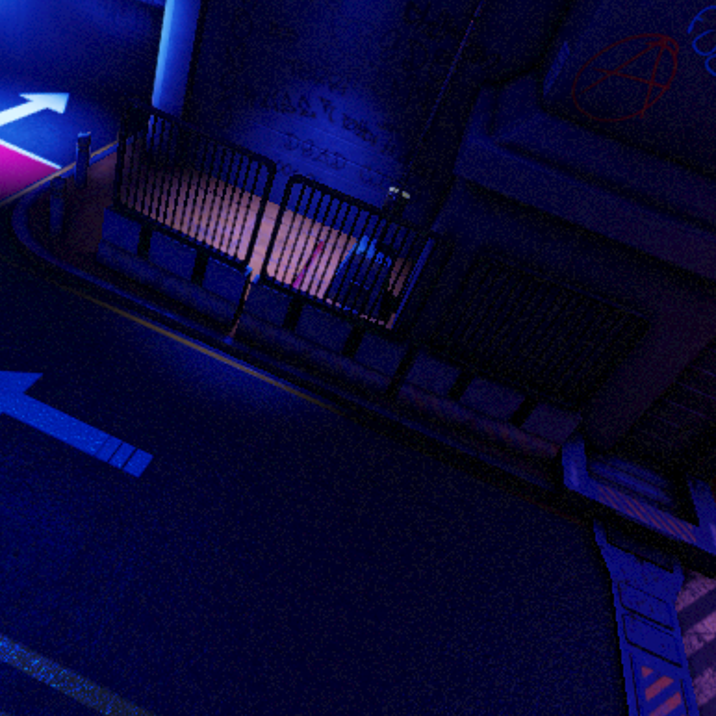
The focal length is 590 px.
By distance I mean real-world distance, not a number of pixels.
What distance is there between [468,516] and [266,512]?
2856mm

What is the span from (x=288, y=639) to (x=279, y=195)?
28.7 feet

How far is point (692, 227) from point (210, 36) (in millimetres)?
8912

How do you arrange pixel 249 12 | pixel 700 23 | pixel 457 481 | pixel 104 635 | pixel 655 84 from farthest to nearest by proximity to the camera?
pixel 249 12
pixel 457 481
pixel 655 84
pixel 700 23
pixel 104 635

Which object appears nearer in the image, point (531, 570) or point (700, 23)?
point (700, 23)

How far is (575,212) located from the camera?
760cm

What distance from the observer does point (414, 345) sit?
9783 mm

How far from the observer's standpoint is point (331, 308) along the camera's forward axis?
873 centimetres

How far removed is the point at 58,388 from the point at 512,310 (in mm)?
6146

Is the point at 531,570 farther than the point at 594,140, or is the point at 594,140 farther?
the point at 531,570

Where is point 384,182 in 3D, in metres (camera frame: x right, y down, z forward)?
(0.52, -3.59, 11.73)

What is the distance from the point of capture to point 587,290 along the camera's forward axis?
8.53m

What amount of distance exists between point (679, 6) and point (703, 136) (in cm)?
159

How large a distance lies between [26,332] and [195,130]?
12.2ft

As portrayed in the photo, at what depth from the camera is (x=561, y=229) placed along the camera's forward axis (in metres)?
8.06

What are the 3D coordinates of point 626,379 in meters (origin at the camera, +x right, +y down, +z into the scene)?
(3.92, 0.24, 9.26)

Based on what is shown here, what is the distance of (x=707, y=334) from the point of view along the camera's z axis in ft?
28.0

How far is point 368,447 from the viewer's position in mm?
8829

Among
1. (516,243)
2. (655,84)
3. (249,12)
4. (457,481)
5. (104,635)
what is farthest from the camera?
(249,12)

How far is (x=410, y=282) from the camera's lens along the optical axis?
10.7m

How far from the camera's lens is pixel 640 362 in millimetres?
9032

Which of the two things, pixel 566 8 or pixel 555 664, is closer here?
pixel 555 664

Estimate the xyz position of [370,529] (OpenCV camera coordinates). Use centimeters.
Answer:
(12, 211, 789)
